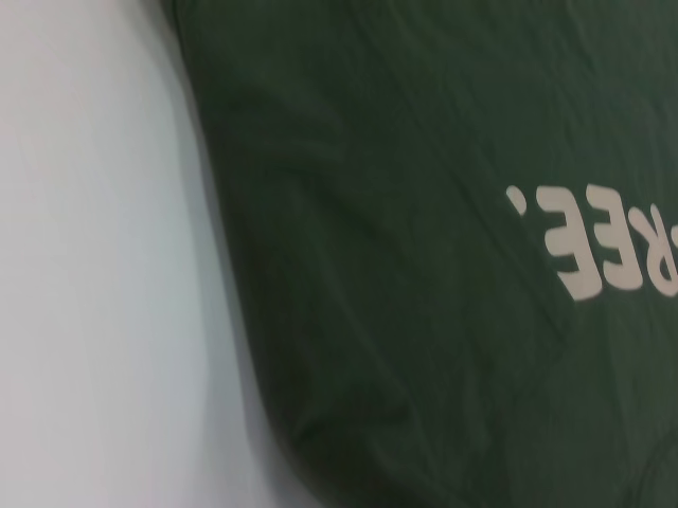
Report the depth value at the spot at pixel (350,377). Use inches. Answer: 8.2 inches
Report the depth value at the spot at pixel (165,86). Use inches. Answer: 8.0 inches
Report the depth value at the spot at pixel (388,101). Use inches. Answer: 10.1 inches
